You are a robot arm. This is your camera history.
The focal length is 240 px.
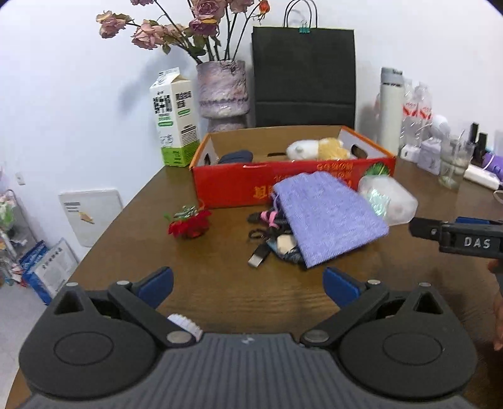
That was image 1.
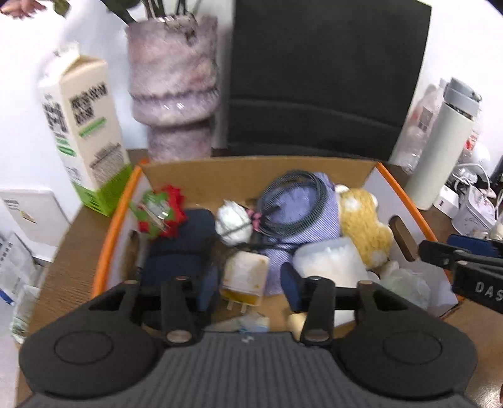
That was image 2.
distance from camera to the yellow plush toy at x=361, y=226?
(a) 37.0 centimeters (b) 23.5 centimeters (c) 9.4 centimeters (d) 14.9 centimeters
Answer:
(b)
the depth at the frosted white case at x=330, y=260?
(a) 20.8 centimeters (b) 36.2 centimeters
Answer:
(a)
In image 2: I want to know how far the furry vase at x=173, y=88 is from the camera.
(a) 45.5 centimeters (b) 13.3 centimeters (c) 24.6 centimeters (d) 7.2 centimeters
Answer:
(c)
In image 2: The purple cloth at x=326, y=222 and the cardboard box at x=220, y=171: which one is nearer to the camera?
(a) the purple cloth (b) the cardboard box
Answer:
(a)
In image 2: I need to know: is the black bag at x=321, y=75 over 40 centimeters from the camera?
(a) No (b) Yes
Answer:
(a)
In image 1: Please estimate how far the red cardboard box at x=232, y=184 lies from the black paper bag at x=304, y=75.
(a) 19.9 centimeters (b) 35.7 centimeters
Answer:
(b)
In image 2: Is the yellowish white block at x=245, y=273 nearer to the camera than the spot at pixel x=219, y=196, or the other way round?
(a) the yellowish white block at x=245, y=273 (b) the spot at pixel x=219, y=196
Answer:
(a)
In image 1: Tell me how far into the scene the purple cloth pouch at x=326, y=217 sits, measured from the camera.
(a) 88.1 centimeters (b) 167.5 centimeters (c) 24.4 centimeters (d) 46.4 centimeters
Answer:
(c)
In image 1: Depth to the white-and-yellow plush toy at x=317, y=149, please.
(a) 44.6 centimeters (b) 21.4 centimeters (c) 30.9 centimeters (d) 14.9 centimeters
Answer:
(a)
